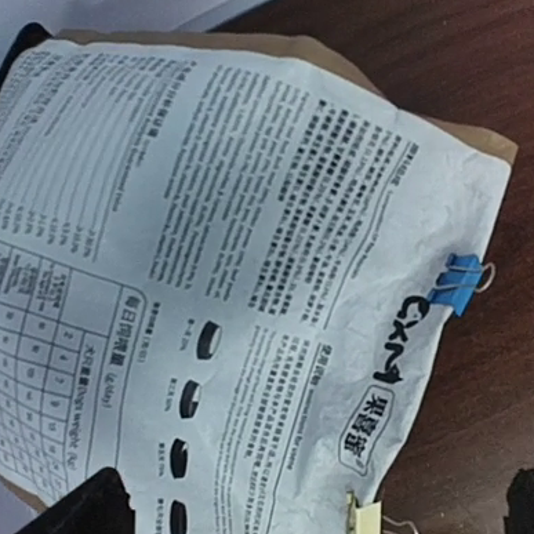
What distance is the blue clip from the robot's fingertips?
=> 0.119 meters
